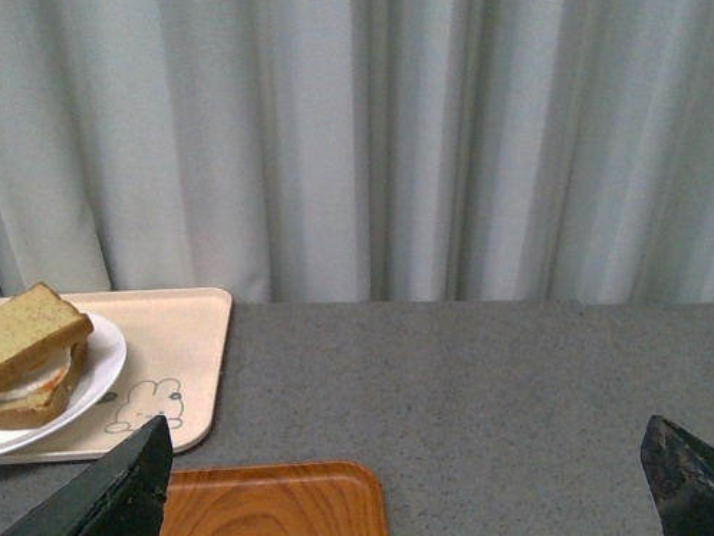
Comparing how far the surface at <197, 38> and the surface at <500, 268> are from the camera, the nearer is the surface at <197, 38>.
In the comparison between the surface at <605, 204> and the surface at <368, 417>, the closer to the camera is the surface at <368, 417>.
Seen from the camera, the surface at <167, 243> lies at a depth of 0.664 meters.
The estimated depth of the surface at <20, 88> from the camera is 0.561 meters.
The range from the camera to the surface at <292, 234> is 0.674 meters.
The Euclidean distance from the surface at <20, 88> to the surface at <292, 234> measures 0.309 meters.
